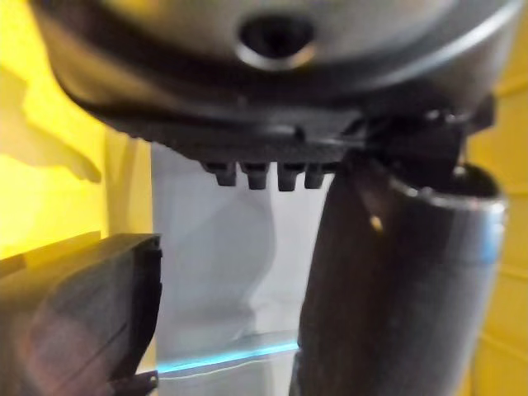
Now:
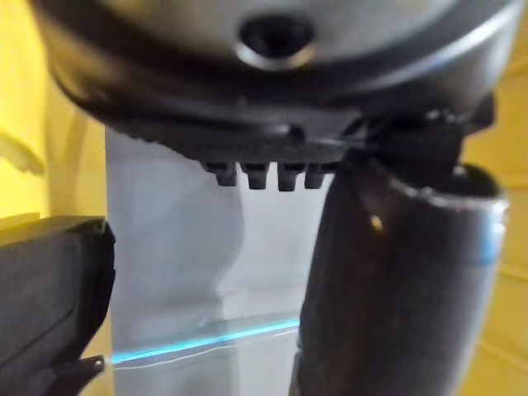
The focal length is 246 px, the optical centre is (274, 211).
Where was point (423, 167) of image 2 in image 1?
on the gripper
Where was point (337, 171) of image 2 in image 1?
on the gripper
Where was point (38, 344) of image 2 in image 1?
[102, 359]
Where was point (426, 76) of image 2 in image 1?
on the gripper
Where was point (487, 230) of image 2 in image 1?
on the gripper
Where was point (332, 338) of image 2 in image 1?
on the gripper
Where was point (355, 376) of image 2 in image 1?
on the gripper
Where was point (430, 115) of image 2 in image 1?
on the gripper
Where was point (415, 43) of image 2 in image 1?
on the gripper
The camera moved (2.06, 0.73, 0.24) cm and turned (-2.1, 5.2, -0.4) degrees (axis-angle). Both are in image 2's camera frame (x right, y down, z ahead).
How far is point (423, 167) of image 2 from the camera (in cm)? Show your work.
Same point in image 1: it moves with the camera, so can't triangulate
Depth by eye ≈ 5.4 cm
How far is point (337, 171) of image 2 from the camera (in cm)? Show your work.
Same point in image 1: it moves with the camera, so can't triangulate
Depth by eye ≈ 6.7 cm
